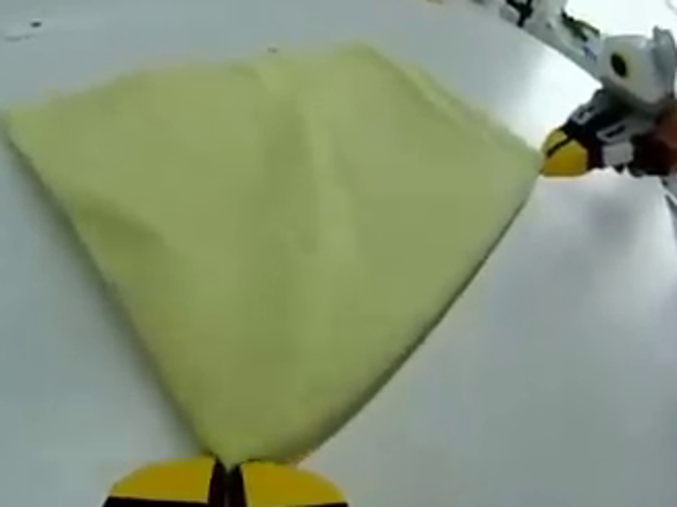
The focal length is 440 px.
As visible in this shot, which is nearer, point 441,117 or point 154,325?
point 154,325

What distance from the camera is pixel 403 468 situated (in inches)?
5.41

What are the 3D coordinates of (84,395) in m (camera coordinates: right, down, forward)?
(-0.075, 0.044, 0.112)

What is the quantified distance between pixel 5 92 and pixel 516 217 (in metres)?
0.341

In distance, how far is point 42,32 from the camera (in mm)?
264

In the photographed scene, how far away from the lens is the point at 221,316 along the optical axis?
143 millimetres

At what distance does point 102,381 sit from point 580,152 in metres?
0.389

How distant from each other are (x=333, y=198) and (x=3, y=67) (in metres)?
0.239

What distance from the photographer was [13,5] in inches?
11.66

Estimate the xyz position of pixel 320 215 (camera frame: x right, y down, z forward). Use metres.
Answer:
(-0.008, -0.017, 0.199)

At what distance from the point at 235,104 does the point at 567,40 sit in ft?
11.464

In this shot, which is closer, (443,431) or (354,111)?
(443,431)

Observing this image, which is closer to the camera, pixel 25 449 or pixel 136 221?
pixel 25 449

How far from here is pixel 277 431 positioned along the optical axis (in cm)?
12.4

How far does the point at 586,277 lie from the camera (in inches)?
10.93

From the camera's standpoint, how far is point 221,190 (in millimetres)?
186

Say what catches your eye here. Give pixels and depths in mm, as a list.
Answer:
- garment (268,223): 183 mm

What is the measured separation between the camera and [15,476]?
87 mm
